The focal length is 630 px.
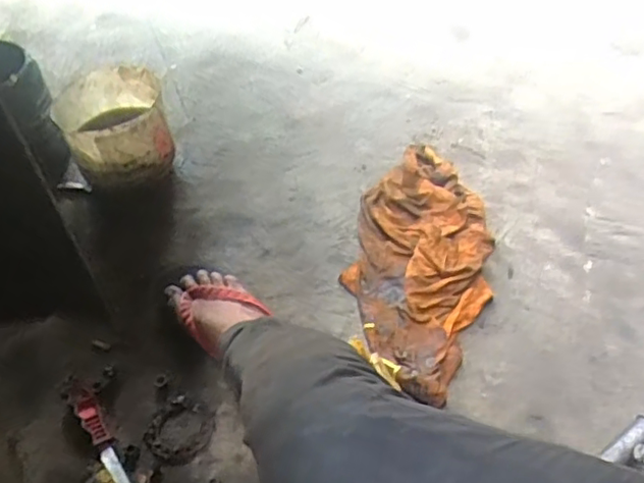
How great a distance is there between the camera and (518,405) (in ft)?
2.68

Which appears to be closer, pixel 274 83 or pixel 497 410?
pixel 497 410

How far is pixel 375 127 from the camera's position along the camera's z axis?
1.10 m

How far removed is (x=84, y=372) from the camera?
860mm

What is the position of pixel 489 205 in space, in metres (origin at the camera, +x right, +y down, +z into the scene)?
(0.268, -0.058, 1.003)

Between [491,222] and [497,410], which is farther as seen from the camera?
[491,222]

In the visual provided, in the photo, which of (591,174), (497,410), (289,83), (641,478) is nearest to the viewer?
(641,478)

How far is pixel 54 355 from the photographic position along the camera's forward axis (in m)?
0.87

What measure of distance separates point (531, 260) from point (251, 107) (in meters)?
0.57

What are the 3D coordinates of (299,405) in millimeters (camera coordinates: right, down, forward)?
(-14, 101, 395)

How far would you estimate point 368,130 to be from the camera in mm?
1100

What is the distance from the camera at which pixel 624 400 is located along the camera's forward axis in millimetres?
811

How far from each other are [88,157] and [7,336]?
27.6cm

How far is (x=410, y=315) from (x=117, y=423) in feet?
1.30

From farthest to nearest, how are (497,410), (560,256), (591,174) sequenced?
(591,174)
(560,256)
(497,410)

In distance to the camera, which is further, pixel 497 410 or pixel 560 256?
pixel 560 256

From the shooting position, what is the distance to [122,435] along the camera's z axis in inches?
31.34

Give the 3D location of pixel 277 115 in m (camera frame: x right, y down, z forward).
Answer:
(-0.079, -0.225, 1.143)

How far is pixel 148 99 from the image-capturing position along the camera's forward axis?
1028 mm

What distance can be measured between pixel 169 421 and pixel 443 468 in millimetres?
521

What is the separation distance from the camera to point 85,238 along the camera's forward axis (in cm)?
96.8

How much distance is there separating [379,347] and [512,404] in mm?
187

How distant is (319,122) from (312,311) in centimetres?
38.4
